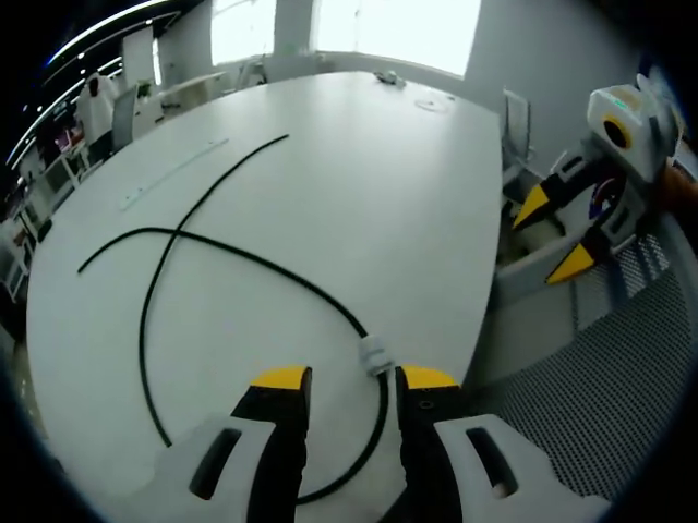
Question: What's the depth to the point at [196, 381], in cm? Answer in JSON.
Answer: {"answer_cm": 14.4}

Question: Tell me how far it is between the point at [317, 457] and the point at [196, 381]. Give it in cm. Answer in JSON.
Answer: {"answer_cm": 11.7}

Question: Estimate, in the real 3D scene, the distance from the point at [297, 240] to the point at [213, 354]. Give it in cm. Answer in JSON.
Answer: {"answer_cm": 14.9}

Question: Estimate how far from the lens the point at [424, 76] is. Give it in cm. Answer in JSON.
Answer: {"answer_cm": 152.0}

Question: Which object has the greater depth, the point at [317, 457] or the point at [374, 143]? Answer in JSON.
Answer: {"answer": "point at [374, 143]"}

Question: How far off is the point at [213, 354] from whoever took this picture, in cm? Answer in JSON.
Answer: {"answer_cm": 16.2}

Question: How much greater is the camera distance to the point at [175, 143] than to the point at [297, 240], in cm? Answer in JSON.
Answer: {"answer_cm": 17.1}

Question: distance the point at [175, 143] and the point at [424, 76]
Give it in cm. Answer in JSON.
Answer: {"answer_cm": 211.0}

